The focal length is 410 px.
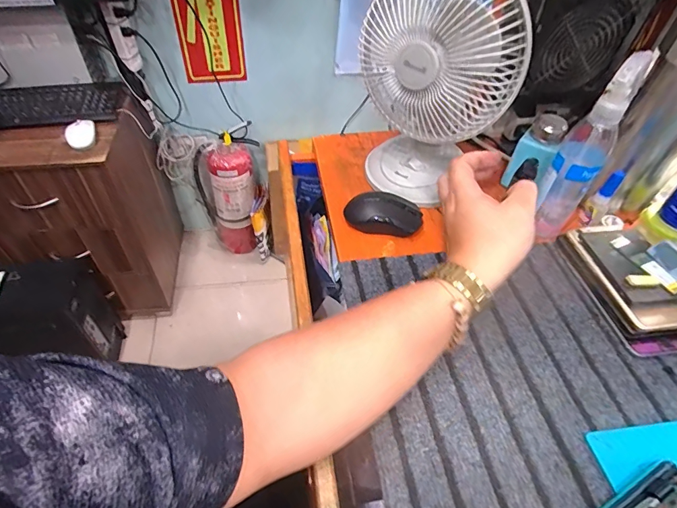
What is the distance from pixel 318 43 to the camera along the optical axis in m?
1.195

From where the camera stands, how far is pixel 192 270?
1.485 m

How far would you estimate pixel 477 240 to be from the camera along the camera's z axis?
1.293ft

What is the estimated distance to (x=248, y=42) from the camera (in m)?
1.190

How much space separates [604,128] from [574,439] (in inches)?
12.44

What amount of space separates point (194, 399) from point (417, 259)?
32.5cm

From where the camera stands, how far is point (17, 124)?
3.301 ft

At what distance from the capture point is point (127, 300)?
1.255 meters

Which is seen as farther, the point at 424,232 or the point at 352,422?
the point at 424,232

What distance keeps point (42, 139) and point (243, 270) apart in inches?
29.87

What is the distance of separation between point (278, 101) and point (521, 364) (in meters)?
1.100

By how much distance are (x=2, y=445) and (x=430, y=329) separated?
11.78 inches

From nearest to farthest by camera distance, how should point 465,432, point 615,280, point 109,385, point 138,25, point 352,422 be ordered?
point 109,385 → point 352,422 → point 465,432 → point 615,280 → point 138,25

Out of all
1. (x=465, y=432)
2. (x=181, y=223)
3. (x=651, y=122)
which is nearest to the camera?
(x=465, y=432)

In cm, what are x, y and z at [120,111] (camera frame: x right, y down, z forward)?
(-59.1, -38.5, 104.5)

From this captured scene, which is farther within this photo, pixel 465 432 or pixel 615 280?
pixel 615 280

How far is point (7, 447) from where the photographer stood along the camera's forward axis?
0.167 m

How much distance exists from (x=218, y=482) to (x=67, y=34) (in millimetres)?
1198

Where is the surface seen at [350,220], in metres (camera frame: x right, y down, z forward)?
(0.014, -0.045, 0.559)

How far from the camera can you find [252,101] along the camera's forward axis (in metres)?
1.269

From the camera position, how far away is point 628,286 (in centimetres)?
46.3

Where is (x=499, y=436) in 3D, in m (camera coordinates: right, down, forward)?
(0.143, 0.165, 0.386)

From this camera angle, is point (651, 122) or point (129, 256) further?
point (129, 256)
